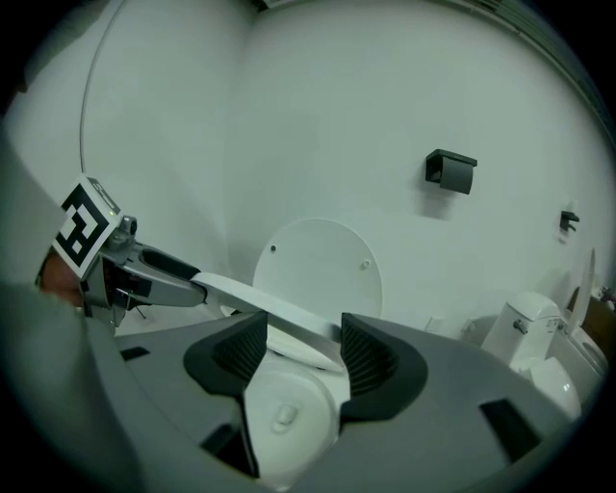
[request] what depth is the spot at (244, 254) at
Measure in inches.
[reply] 33.0 in
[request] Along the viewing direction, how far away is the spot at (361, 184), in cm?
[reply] 53.4 cm
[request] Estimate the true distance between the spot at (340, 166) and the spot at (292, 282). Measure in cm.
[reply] 48.4 cm
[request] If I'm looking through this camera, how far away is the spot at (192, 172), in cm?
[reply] 58.3 cm
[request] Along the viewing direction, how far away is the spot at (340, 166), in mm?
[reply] 543 mm
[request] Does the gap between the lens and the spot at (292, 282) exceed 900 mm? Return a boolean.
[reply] false
